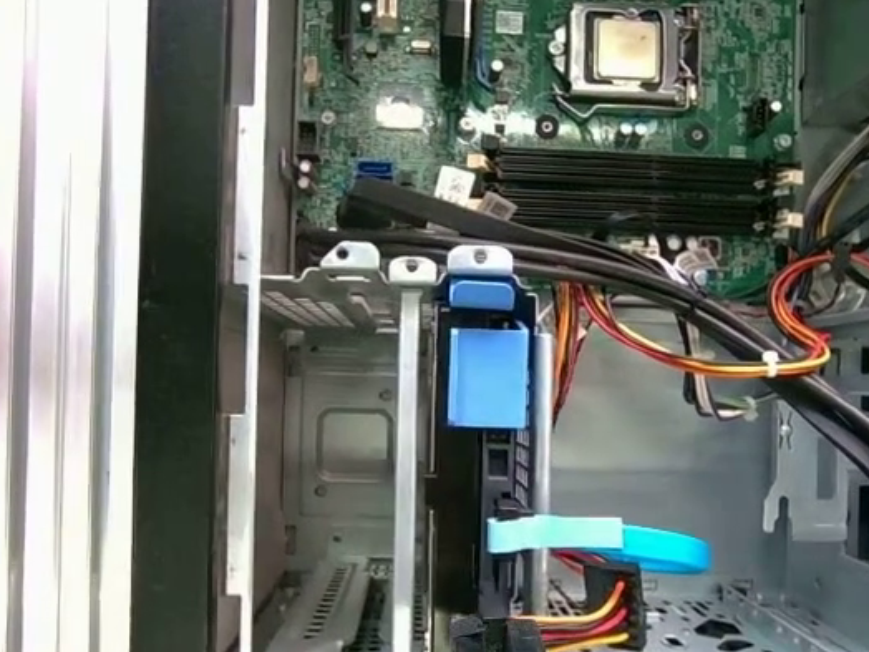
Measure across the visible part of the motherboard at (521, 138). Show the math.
Actual span ≈ 24.2 cm
Opposite edges: (299, 138), (795, 138)
Span in pixels = 795 - 299 = 496 px
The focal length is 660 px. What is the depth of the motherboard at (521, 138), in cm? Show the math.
Depth = focal length · actual span / span in pixels = 660 · 24.2 / 496 = 32.2 cm
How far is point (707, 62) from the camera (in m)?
0.323
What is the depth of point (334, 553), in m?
0.321
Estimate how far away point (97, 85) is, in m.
0.320
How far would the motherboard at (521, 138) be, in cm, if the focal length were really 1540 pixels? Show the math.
Depth = focal length · actual span / span in pixels = 1540 · 24.2 / 496 = 75.1 cm
